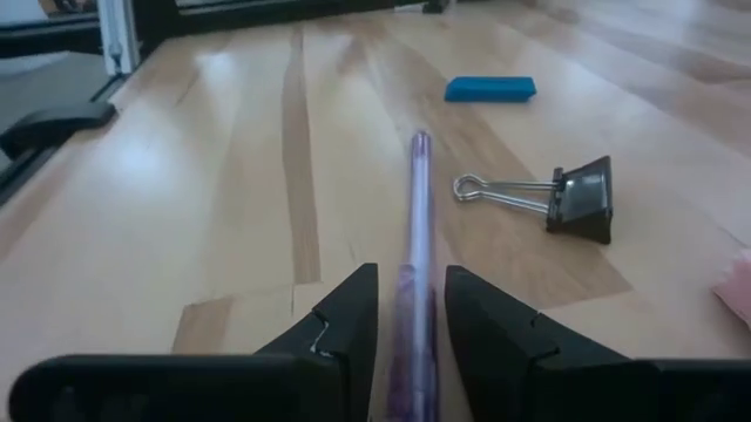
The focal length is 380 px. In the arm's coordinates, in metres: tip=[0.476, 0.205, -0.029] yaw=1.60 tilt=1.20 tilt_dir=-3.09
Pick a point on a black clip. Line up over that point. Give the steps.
Black clip: at (563, 195)
Spot straight below the gripper: (413, 297)
Offset right in the image ≈ 0.059 m
Offset up in the image ≈ 0.041 m
Image right, in the arm's axes = (cos(yaw), sin(yaw)) = (cos(1.60), sin(1.60)) = (-0.029, 1.000)
Image up, in the arm's axes = (-sin(yaw), cos(yaw)) = (-1.000, -0.029)
Move = offset right · image right + offset up · image up = 0.059 · (-0.029, 1.000) + 0.041 · (-1.000, -0.029) = (-0.043, 0.058) m
Goal = tip + move = (0.476, 0.205) + (-0.043, 0.058) = (0.433, 0.263) m
Length of the move = √((-0.043)² + 0.058²) = 0.072 m
Lined up already (within 0.02 m)? 0.072 ≥ 0.02, so no
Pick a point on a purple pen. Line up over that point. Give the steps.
Purple pen: at (418, 223)
Spot straight below the gripper: (413, 297)
Offset right in the image ≈ 0.005 m
Offset up in the image ≈ 0.036 m
Image right, in the arm's axes = (cos(yaw), sin(yaw)) = (cos(1.60), sin(1.60)) = (-0.029, 1.000)
Image up, in the arm's axes = (-sin(yaw), cos(yaw)) = (-1.000, -0.029)
Move = offset right · image right + offset up · image up = 0.005 · (-0.029, 1.000) + 0.036 · (-1.000, -0.029) = (-0.036, 0.004) m
Goal = tip + move = (0.476, 0.205) + (-0.036, 0.004) = (0.440, 0.209) m
Length of the move = √((-0.036)² + 0.004²) = 0.036 m
Lined up already (within 0.02 m)? 0.036 ≥ 0.02, so no
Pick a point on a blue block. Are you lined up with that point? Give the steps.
Blue block: at (489, 87)
Spot straight below the gripper: (413, 297)
Offset right in the image ≈ 0.056 m
Offset up in the image ≈ 0.150 m
Image right, in the arm's axes = (cos(yaw), sin(yaw)) = (cos(1.60), sin(1.60)) = (-0.029, 1.000)
Image up, in the arm's axes = (-sin(yaw), cos(yaw)) = (-1.000, -0.029)
Move = offset right · image right + offset up · image up = 0.056 · (-0.029, 1.000) + 0.150 · (-1.000, -0.029) = (-0.152, 0.052) m
Goal = tip + move = (0.476, 0.205) + (-0.152, 0.052) = (0.324, 0.257) m
Length of the move = √((-0.152)² + 0.052²) = 0.161 m
Lined up (within 0.02 m)? 0.161 ≥ 0.02, so no
